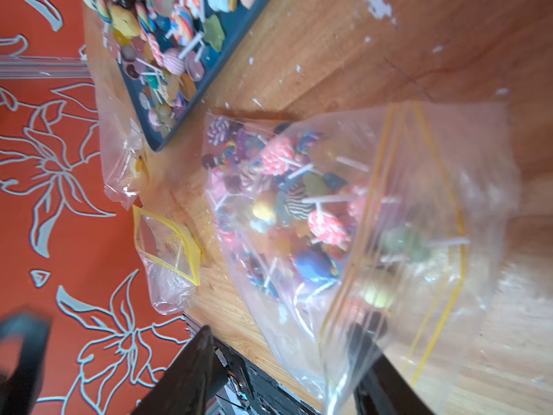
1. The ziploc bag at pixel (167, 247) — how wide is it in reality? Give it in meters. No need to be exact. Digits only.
0.10
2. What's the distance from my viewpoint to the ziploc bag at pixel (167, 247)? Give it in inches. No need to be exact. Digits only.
15
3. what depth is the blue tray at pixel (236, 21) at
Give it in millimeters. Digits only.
163
